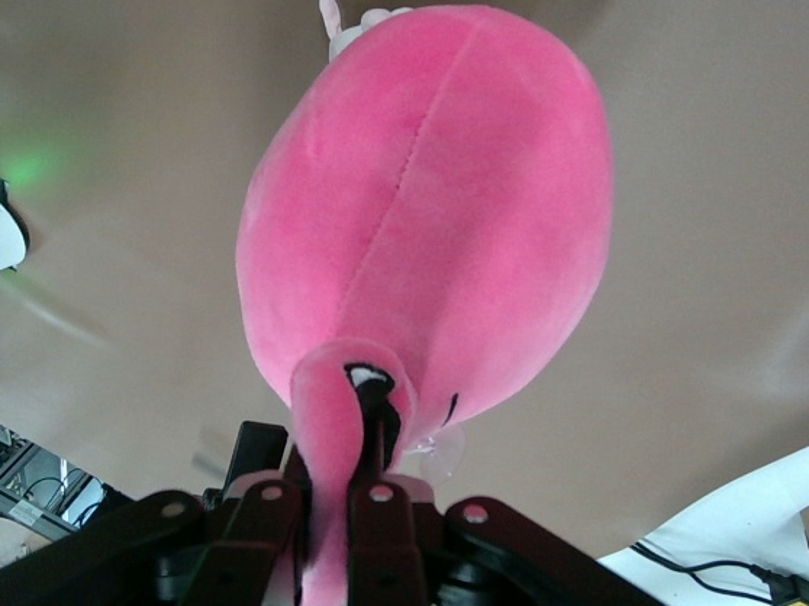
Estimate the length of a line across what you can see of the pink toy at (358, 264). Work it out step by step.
Physical size ≈ 12.2 cm
Endpoints: (253, 182), (517, 389)
Size in the image = sqrt((517 - 253)^2 + (389 - 182)^2) = 335 px
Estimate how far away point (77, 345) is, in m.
0.967
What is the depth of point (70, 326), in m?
0.941
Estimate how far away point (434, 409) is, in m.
0.177
